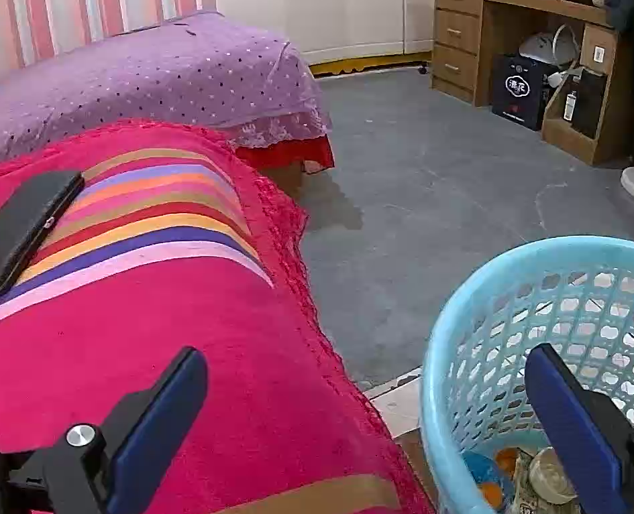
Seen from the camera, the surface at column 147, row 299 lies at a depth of 224 millimeters.
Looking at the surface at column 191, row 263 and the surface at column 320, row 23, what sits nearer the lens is the surface at column 191, row 263.
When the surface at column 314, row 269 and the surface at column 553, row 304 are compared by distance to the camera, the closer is the surface at column 553, row 304.
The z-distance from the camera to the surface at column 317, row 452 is 163 millimeters.
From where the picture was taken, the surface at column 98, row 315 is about 215 millimeters away.
